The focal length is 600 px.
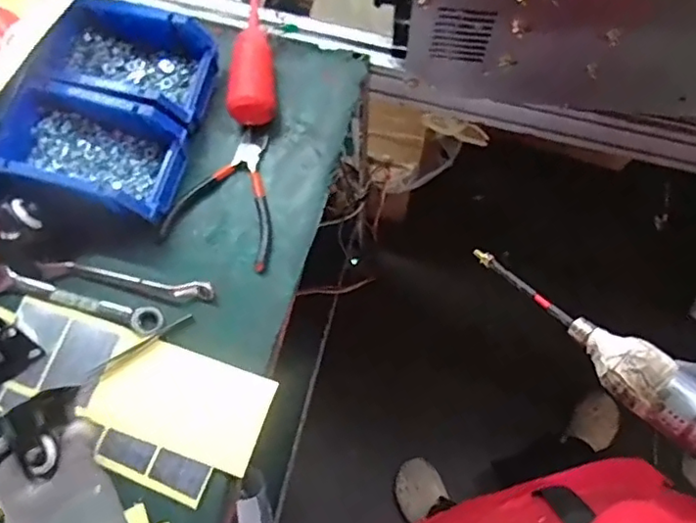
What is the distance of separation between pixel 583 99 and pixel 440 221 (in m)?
0.860

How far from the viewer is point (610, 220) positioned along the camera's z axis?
1.376 meters

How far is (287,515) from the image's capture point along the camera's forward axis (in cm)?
113.7

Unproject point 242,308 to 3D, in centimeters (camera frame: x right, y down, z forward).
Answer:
(-10.5, 4.7, 60.4)

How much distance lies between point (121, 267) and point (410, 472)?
0.870m

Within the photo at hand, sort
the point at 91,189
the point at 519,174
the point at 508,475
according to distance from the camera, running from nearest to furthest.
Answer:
the point at 91,189, the point at 508,475, the point at 519,174

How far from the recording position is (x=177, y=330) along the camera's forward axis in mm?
601

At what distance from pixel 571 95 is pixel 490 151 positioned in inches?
29.95

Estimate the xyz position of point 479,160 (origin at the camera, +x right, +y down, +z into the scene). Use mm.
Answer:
(314, -242, 1435)

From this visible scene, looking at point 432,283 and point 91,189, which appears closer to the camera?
point 91,189

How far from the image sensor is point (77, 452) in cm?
49.5

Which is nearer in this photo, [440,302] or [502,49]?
[502,49]

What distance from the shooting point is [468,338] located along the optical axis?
127.2 centimetres

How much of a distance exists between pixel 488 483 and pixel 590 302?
561 millimetres

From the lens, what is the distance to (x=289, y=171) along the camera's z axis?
647mm

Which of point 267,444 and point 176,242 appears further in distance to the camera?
point 267,444

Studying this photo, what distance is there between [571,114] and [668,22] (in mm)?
168

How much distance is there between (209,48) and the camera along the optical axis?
0.652m

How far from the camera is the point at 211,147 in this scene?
2.170 feet

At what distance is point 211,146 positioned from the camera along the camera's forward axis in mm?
662

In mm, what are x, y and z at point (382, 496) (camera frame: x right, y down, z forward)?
(72, 490, 1249)

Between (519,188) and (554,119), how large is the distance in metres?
0.740

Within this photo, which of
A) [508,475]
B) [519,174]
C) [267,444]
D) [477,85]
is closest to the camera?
[477,85]
